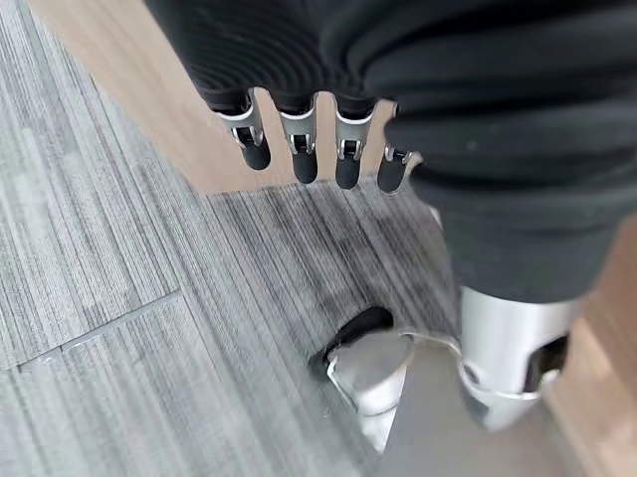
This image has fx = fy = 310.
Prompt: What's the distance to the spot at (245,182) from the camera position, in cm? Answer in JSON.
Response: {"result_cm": 56.1}

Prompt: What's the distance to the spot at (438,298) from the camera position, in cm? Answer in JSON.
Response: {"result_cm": 61.4}

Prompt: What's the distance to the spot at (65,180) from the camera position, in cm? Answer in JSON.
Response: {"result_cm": 62.3}

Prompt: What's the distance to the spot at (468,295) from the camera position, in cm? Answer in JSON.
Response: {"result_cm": 7.2}

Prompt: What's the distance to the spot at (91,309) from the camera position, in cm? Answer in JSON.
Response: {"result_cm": 57.2}

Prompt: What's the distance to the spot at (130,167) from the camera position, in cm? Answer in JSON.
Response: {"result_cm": 63.7}

